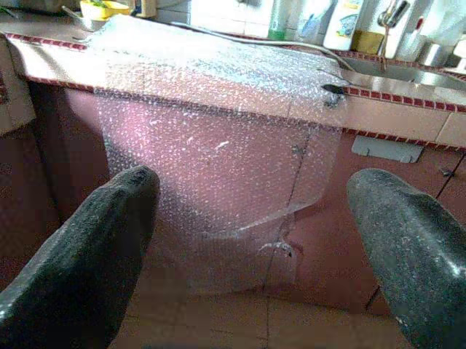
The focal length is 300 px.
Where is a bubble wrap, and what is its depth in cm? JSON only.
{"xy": [198, 107], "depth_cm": 55.1}
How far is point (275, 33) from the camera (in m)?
0.946
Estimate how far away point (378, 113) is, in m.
0.537
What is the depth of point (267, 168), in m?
0.608
